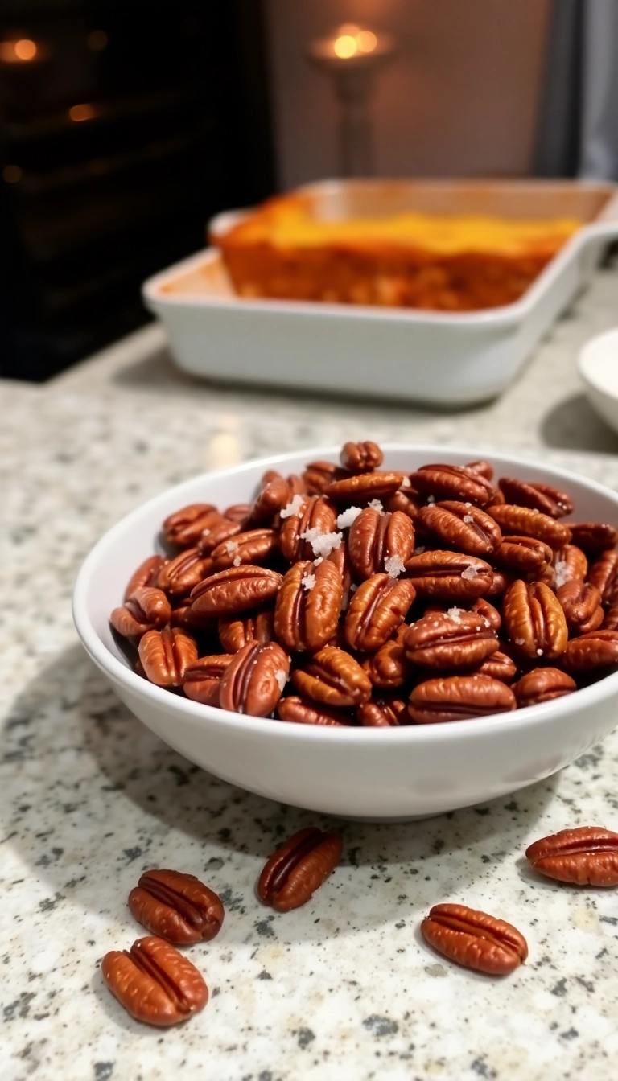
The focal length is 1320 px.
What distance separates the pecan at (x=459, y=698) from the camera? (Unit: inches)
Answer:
15in
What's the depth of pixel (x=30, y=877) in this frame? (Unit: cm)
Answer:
44cm
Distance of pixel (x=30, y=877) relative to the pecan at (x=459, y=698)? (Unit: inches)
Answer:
6in
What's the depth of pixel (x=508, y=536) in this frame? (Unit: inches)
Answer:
18in
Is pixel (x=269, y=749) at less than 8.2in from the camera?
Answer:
No
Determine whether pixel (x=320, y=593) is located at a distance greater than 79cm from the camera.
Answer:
No
